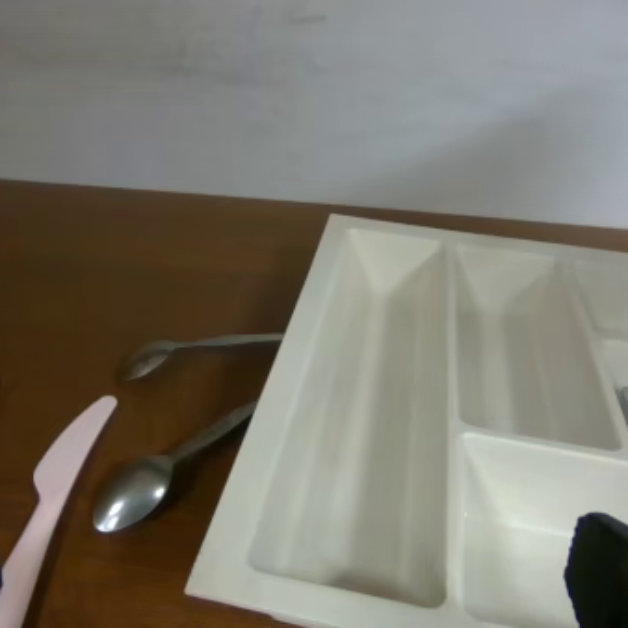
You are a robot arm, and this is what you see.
- Is the tray at pixel (404, 545) less than 52 cm from the gripper's fingertips? Return a boolean.
- true
